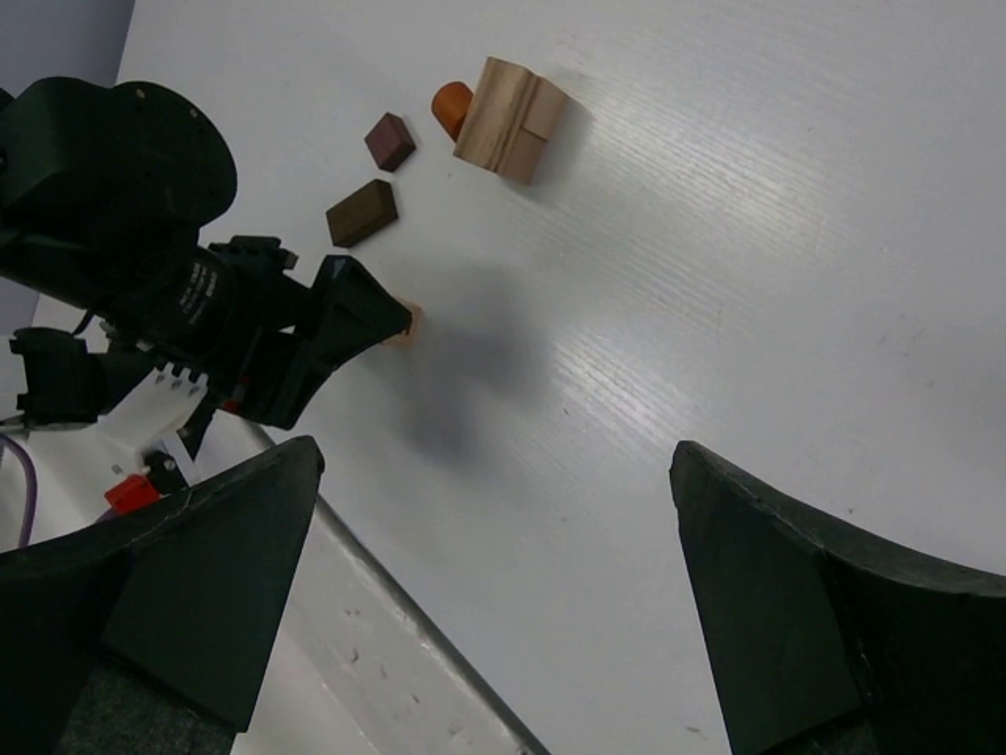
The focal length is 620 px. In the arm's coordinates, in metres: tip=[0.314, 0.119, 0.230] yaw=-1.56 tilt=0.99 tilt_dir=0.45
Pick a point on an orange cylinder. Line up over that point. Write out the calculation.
Orange cylinder: pixel (451, 103)
Spot straight below the gripper: (731, 401)
Error right in the image ≈ -0.167 m
Error up in the image ≈ 0.187 m
Image right, in the arm's axes = (cos(yaw), sin(yaw)) = (cos(-1.56), sin(-1.56)) = (0.011, -1.000)
Image up, in the arm's axes = (-sin(yaw), cos(yaw)) = (1.000, 0.011)
Move = error right × image right + error up × image up = -0.167 × (0.011, -1.000) + 0.187 × (1.000, 0.011) = (0.185, 0.169) m
Target = tip + move = (0.314, 0.119) + (0.185, 0.169) = (0.499, 0.288) m
Distance to move = √(0.185² + 0.169²) = 0.251 m
Lined up before moving (within 0.02 m)? 0.251 ≥ 0.02, so no
